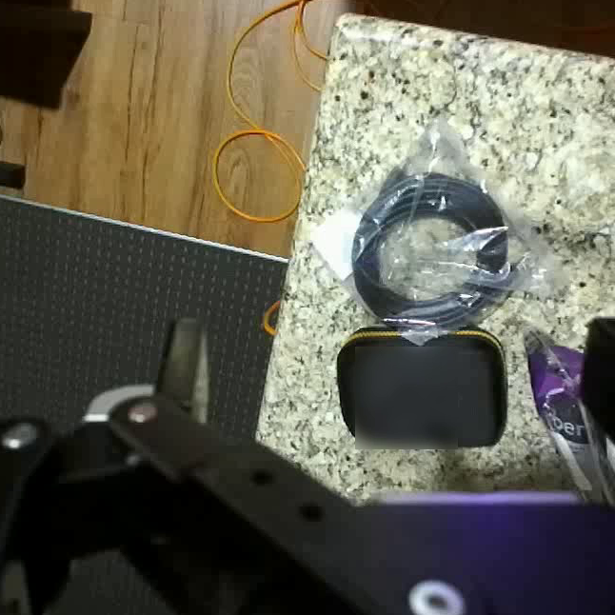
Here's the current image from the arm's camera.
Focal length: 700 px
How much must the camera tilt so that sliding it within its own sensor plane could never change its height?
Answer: roughly 22°
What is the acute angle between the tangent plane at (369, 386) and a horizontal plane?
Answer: roughly 6°
